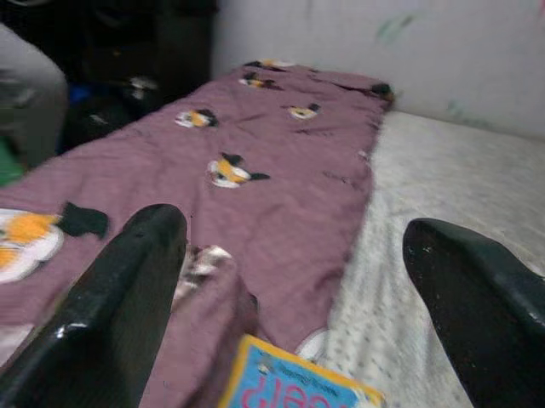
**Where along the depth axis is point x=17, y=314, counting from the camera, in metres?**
Around 0.339 metres.

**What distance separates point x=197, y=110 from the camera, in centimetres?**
Around 100.7 centimetres.

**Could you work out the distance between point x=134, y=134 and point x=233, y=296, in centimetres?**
Around 63.5 centimetres.

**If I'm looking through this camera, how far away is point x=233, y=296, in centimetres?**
Around 36.6 centimetres.

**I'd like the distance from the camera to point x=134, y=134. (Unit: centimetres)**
Around 85.5 centimetres.

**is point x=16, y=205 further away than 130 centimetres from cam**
No.

